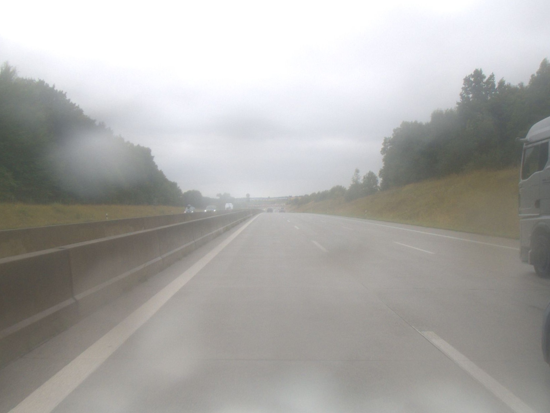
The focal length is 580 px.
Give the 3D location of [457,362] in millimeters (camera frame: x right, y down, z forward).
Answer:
(1828, 1488, 5759)

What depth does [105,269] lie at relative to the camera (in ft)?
29.6

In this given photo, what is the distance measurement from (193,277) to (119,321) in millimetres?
4720

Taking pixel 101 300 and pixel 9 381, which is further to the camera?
pixel 101 300

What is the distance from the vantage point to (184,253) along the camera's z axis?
54.6ft

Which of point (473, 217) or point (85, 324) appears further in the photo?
point (473, 217)

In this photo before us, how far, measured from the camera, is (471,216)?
1780 inches

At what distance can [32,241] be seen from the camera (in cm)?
1351

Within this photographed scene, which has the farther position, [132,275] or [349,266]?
[349,266]

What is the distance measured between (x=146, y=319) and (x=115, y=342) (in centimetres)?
129

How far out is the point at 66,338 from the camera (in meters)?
6.63

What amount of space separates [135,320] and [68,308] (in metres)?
0.85

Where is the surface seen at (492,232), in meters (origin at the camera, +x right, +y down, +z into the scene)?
(11.90, 1.38, 31.44)

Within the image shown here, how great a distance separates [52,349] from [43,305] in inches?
23.9

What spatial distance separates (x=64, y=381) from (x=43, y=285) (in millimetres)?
1816

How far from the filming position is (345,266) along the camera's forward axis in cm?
1456

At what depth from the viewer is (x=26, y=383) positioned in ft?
16.6

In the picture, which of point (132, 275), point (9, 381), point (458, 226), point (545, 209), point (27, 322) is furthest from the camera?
point (458, 226)

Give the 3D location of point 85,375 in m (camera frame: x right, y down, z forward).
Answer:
(-1.73, 1.47, 5.31)

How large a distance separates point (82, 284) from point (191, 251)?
974 centimetres

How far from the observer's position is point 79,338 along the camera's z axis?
6.49 m

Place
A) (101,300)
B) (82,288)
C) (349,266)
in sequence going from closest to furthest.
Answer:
1. (82,288)
2. (101,300)
3. (349,266)

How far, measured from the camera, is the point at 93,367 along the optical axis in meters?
5.49
